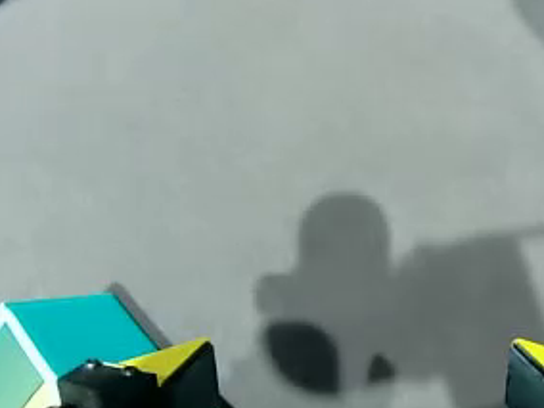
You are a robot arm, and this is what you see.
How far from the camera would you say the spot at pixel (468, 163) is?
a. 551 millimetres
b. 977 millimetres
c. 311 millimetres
c
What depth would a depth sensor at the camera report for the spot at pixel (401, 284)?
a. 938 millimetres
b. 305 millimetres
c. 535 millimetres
b
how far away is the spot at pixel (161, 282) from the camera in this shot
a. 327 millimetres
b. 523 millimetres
a
